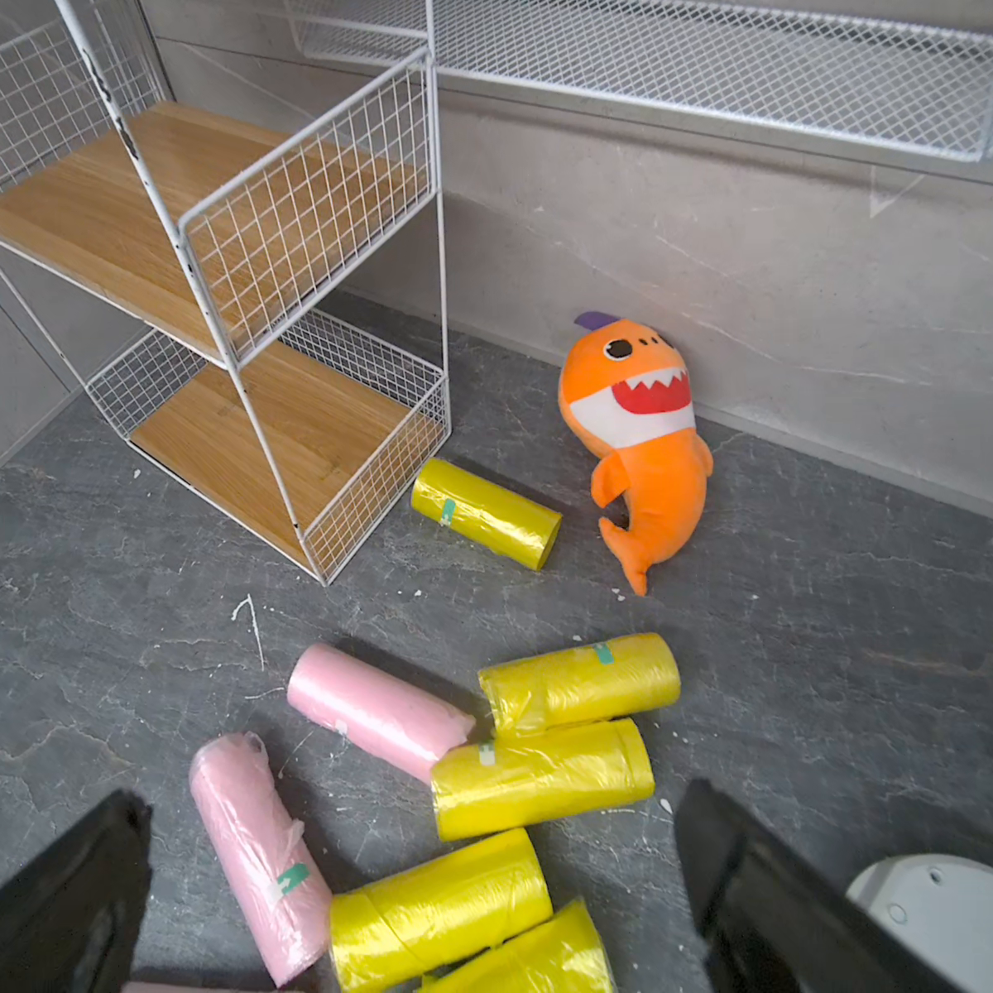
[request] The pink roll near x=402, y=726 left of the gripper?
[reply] yes
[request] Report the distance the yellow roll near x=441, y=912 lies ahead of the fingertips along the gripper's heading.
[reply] 13.2 centimeters ahead.
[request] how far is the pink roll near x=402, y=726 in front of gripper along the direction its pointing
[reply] About 22.0 centimeters along the axis.
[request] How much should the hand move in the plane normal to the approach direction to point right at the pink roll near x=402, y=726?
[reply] Move the gripper 1.9 centimeters left and 22.0 centimeters down.
